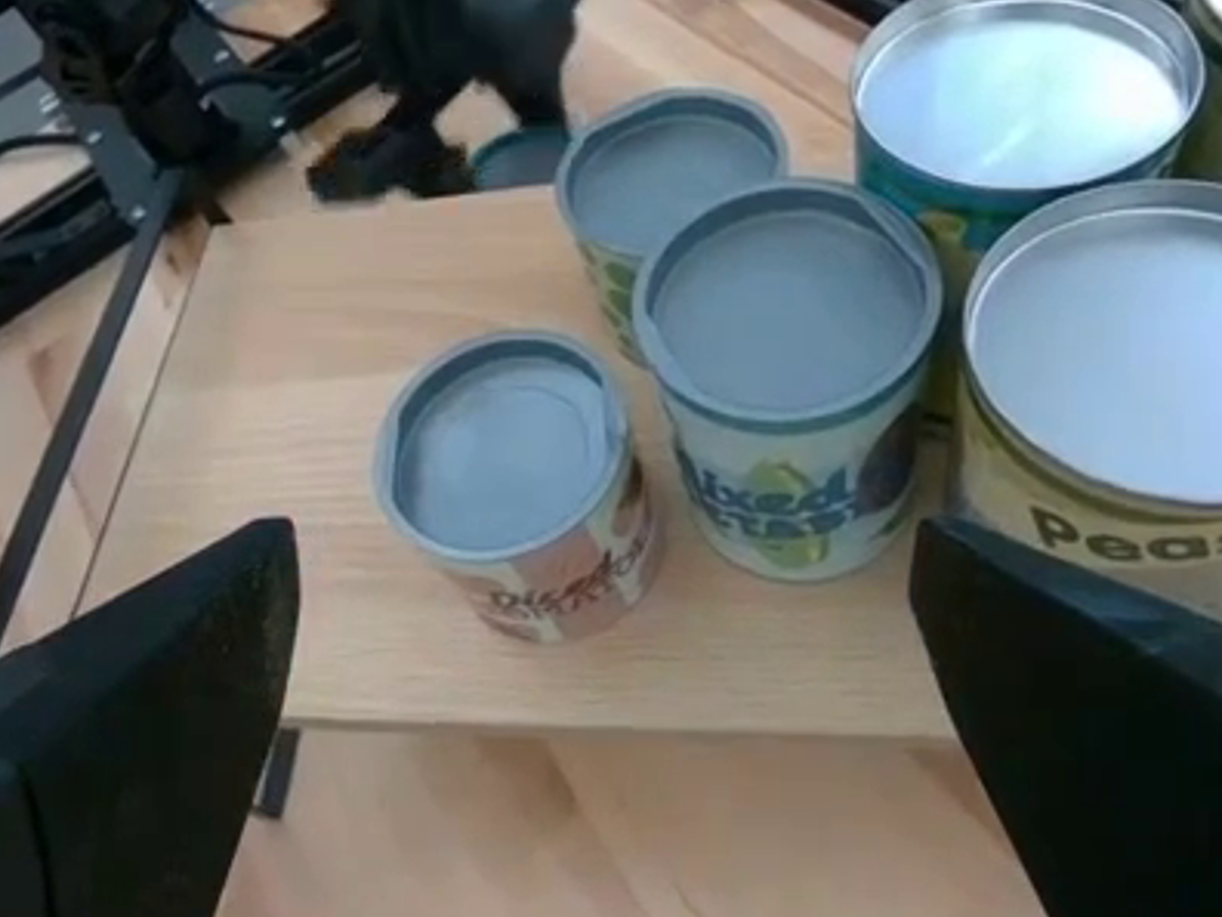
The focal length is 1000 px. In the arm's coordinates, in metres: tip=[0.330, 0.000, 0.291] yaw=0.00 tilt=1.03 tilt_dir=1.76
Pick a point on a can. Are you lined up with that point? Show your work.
Can: pixel (791, 294)
Spot straight below the gripper: below the picture
Error right in the picture ≈ 0.027 m
Error up in the picture ≈ 0.099 m
Picture right, in the arm's axes = (cos(yaw), sin(yaw)) = (cos(0.00), sin(0.00)) = (1.000, 0.000)
Picture up, in the arm's axes = (-sin(yaw), cos(yaw)) = (0.000, 1.000)
Move = error right × picture right + error up × picture up = 0.027 × (1.000, 0.000) + 0.099 × (0.000, 1.000) = (0.027, 0.099) m
Goal = tip + move = (0.330, 0.000) + (0.027, 0.099) = (0.357, 0.099) m
Distance to move = √(0.027² + 0.099²) = 0.103 m
Lined up (within 0.02 m)? 0.103 ≥ 0.02, so no
